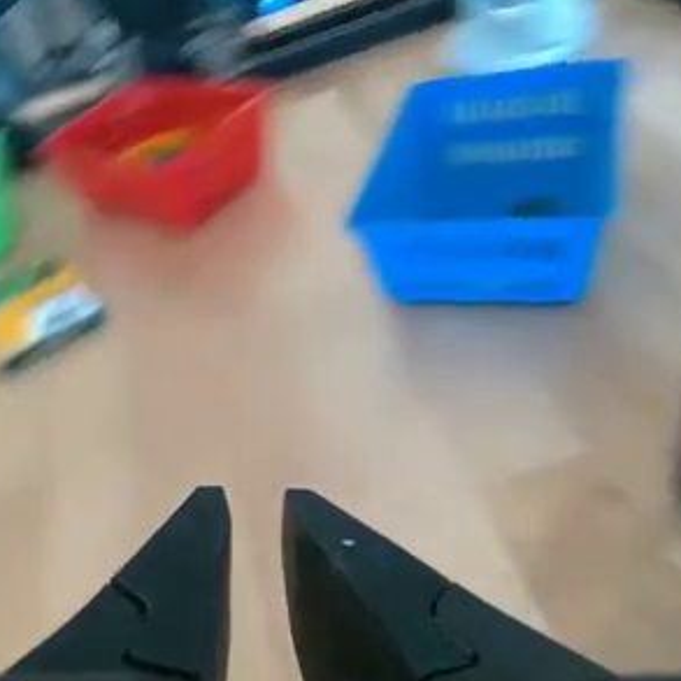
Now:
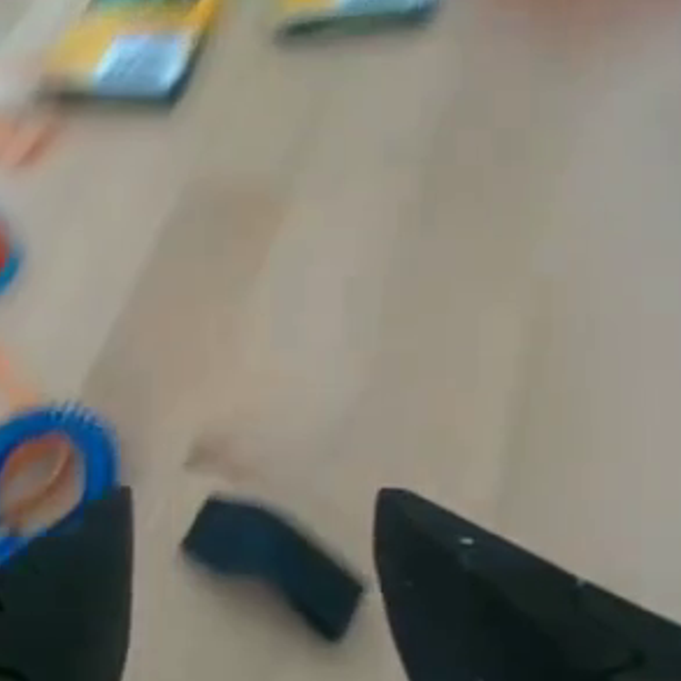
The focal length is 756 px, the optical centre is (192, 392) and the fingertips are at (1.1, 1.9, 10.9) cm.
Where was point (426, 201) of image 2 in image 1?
[145, 446]
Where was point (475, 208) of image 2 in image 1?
[180, 437]
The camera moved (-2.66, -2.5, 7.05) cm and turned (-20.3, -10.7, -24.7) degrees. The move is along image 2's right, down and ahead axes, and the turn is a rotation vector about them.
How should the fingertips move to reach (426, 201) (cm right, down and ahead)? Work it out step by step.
Match in image 1: (145, 446)
Lens distortion: small
Corrected for the turn = (145, 446) rotated by (20.3, 10.7, 24.7) degrees = (325, 185)
Disparity in x = 325 - 426 = -101 px
Pixels from centre = 325 - 192 = 133 px
Depth = (focal length * move right - pixels from centre * move ahead) / disparity = (756 * (-2.66) - 133 * 7.05) / (-101) = (-2010.96 - 937.65) / (-101) = -2948.61 / (-101) = 29.2 cm
Right of the camera = (x - centre x) * depth / focal length = (426 - 192) * 29.2 / 756 = 9.0 cm
Down from the camera = (y - centre y) * depth / focal length = (201 - 392) * 29.2 / 756 = -7.4 cm
Offset = (right, down, depth) - fingertips = (9.0, -7.4, 29.2) - (1.1, 1.9, 10.9) = (7.9, -9.3, 18.3) cm
Between the fingers? no
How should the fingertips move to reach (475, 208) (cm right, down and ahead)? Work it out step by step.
Match in image 1: (180, 437)
Lens distortion: small
Corrected for the turn = (180, 437) rotated by (20.3, 10.7, 24.7) degrees = (363, 191)
Disparity in x = 363 - 475 = -112 px
Pixels from centre = 363 - 192 = 171 px
Depth = (focal length * move right - pixels from centre * move ahead) / disparity = (756 * (-2.66) - 171 * 7.05) / (-112) = (-2010.96 - 1205.55) / (-112) = -3216.51 / (-112) = 28.7 cm
Right of the camera = (x - centre x) * depth / focal length = (475 - 192) * 28.7 / 756 = 10.7 cm
Down from the camera = (y - centre y) * depth / focal length = (208 - 392) * 28.7 / 756 = -7.0 cm
Offset = (right, down, depth) - fingertips = (10.7, -7.0, 28.7) - (1.1, 1.9, 10.9) = (9.6, -8.9, 17.8) cm
Between the fingers? no
